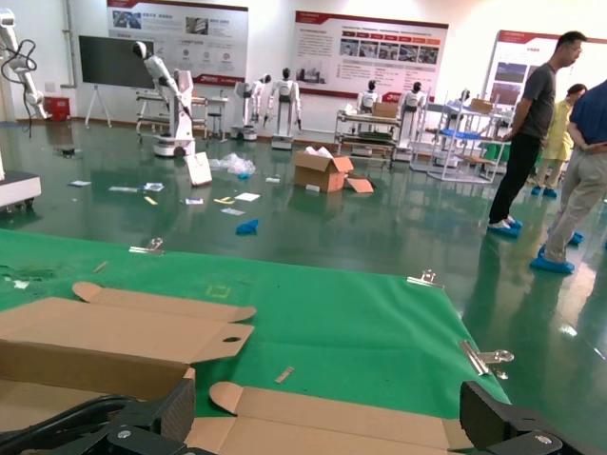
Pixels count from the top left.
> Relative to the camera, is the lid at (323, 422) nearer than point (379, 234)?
Yes.
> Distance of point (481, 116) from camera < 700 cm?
Yes.
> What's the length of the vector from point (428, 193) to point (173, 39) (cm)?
Roughly 447.7 cm.
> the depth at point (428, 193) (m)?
Roughly 4.616 m.
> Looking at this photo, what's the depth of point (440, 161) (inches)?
Roughly 233.4 in.
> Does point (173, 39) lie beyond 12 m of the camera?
No.
